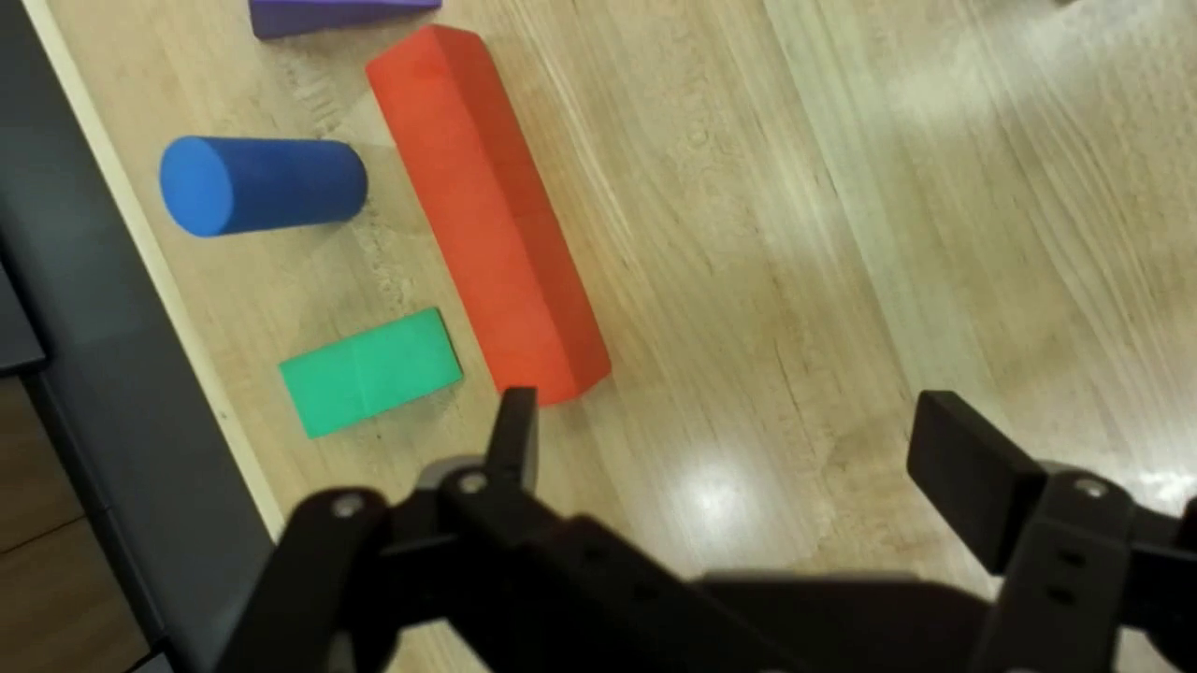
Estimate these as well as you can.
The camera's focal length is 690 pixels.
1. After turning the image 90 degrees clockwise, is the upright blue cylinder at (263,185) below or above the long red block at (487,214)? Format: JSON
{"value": "above"}
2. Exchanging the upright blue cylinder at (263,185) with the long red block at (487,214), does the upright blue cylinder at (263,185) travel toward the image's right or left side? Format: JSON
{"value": "right"}
